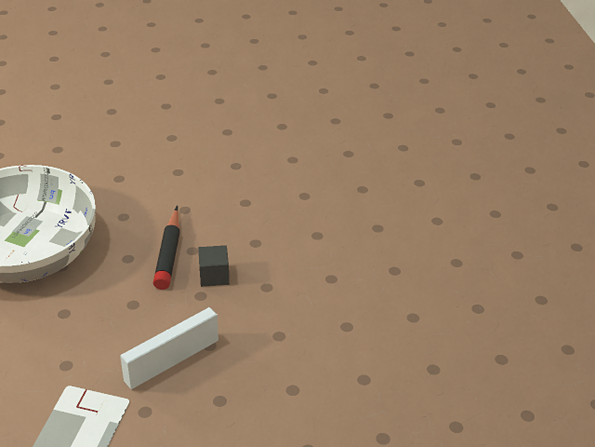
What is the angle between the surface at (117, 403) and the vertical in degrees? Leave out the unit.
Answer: 90
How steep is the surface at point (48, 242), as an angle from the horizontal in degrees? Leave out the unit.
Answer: 0
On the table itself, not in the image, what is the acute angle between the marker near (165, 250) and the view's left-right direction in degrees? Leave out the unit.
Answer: 88
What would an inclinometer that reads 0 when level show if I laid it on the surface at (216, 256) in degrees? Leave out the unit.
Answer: 0
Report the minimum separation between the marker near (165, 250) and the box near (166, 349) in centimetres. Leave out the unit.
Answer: 6
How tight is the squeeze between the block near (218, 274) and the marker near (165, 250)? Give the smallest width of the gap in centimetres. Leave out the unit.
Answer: 2
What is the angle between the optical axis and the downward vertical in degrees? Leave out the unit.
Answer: 49
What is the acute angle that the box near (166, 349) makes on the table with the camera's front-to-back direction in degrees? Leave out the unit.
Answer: 50
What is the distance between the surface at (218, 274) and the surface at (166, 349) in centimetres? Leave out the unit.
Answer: 10
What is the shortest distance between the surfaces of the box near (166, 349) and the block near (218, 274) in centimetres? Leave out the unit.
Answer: 6
